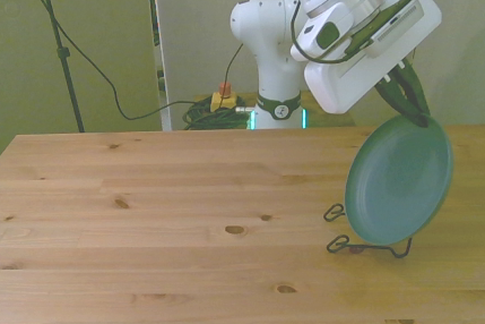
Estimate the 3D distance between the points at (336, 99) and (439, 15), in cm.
18.0
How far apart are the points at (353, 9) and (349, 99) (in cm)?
10.8
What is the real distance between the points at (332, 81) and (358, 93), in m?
0.040
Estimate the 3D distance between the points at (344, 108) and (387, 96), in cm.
8.1
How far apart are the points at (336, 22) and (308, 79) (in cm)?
7.8
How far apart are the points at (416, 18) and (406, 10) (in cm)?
1.7
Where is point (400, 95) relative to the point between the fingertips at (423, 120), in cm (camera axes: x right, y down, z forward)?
-4.2, -3.1, -2.5
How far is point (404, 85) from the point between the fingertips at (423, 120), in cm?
6.1
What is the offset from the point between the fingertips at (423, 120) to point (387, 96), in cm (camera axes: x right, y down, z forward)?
-5.5, -3.1, -1.2
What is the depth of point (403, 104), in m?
0.590
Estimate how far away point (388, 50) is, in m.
0.568
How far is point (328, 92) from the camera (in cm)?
55.2
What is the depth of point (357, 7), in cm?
52.5
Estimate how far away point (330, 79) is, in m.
0.552
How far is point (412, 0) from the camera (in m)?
0.569
